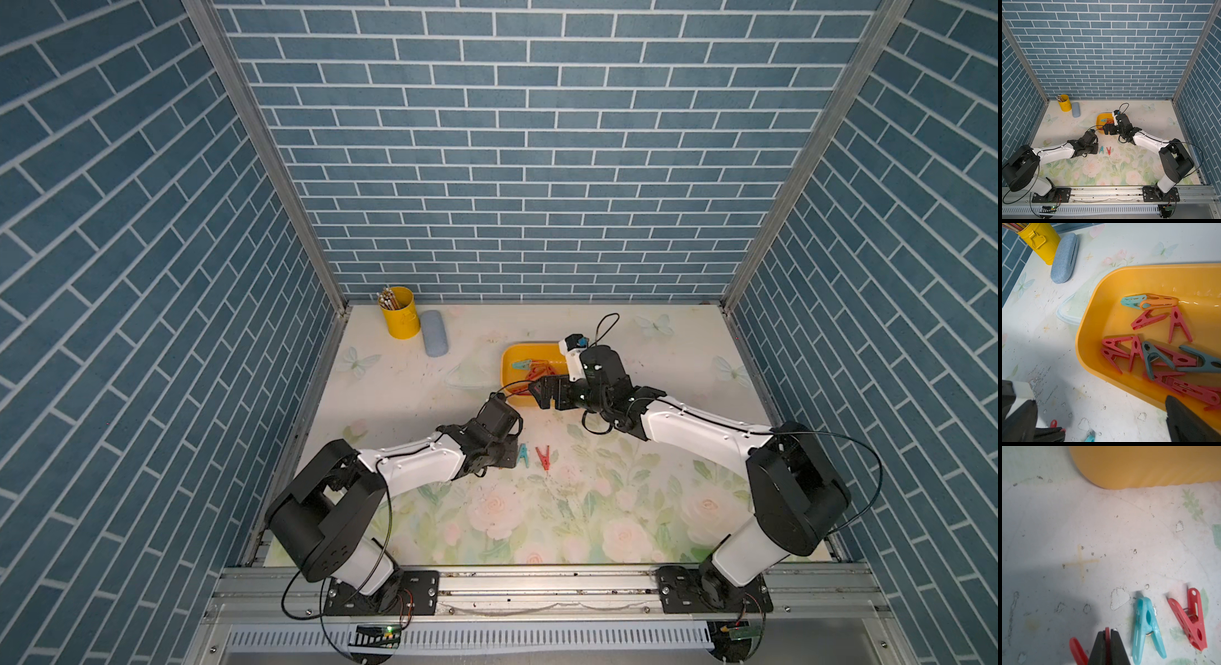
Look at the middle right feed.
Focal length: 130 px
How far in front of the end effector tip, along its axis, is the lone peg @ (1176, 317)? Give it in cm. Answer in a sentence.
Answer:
The gripper's remaining advance to be level with the lone peg @ (1176, 317) is 14 cm.
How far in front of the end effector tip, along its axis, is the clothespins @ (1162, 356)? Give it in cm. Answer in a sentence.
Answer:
The gripper's remaining advance to be level with the clothespins @ (1162, 356) is 9 cm.
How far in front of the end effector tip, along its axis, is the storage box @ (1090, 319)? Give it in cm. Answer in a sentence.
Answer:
The gripper's remaining advance to be level with the storage box @ (1090, 319) is 15 cm.
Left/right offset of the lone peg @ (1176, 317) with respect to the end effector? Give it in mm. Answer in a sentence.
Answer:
I need to move sideways to line up with the lone peg @ (1176, 317), and the move is 125 mm right.
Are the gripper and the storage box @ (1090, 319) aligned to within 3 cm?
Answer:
Yes
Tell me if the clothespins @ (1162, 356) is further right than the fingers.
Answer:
Yes
